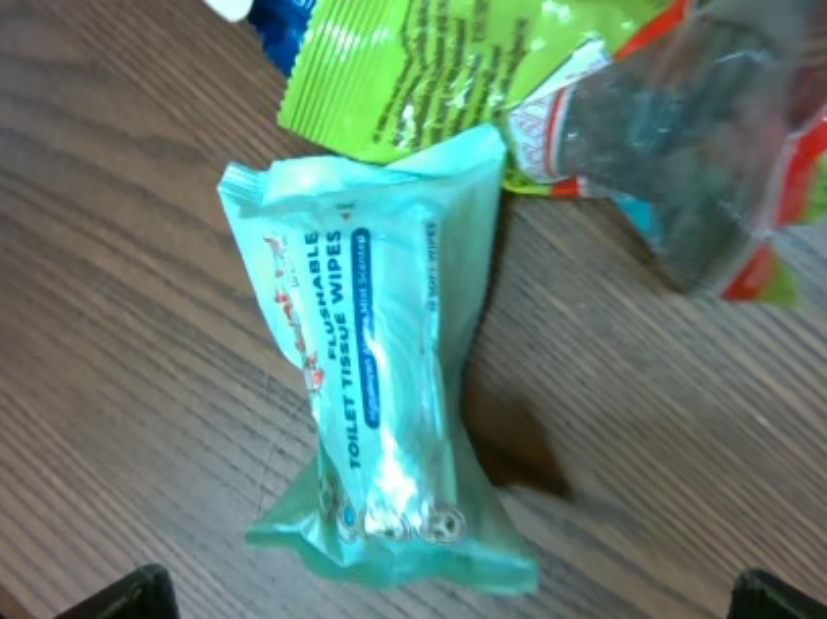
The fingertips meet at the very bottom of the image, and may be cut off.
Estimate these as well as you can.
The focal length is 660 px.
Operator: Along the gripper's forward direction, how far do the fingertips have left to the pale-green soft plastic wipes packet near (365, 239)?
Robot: 83 millimeters
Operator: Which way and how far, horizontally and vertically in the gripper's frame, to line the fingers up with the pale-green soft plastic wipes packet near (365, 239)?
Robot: 20 millimeters to the left / 32 millimeters up
